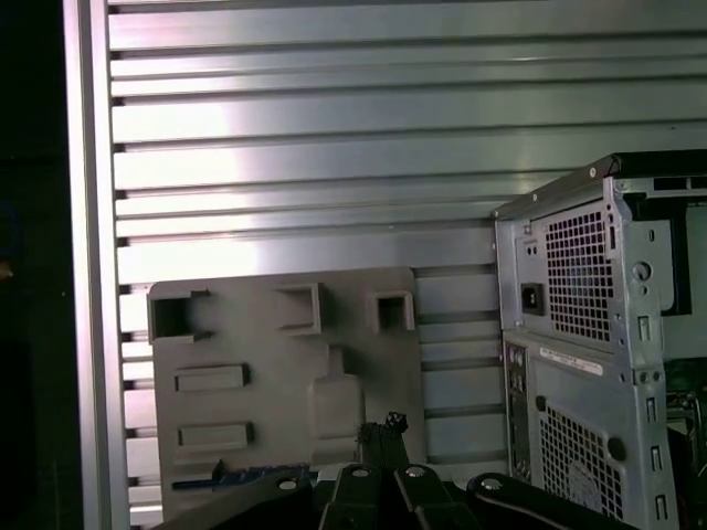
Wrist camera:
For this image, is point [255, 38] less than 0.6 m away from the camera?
Yes.
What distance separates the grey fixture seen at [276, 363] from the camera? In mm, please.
Around 356 mm.
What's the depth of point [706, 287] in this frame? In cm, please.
Around 21.7 cm.
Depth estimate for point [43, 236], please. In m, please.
Around 1.143 m.
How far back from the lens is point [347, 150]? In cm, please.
Around 37.0 cm.
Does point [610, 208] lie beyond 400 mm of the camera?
No.
